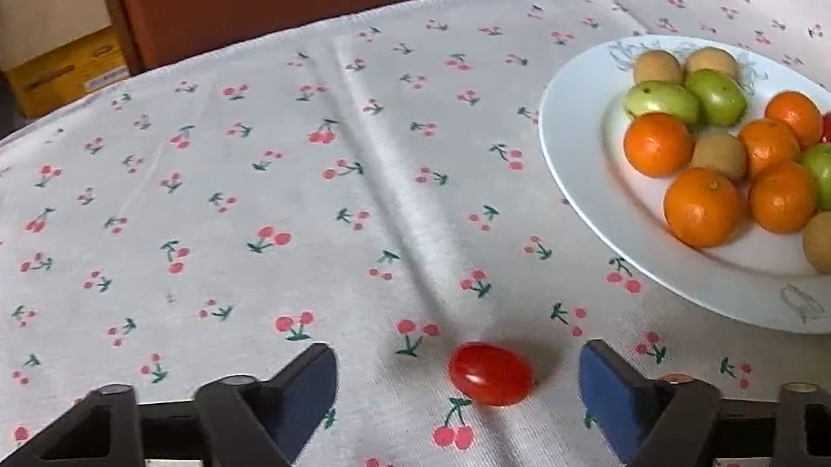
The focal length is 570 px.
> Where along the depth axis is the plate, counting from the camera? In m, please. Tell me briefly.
Somewhere near 0.200 metres.
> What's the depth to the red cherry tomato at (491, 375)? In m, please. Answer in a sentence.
It's 0.171 metres away.
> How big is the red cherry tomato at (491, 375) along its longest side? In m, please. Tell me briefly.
Roughly 0.027 metres.
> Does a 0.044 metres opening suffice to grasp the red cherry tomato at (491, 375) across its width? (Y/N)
Y
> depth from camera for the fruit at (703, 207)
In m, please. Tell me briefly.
Estimated at 0.204 metres.
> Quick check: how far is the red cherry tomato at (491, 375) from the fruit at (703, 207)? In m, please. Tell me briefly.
Around 0.104 metres.
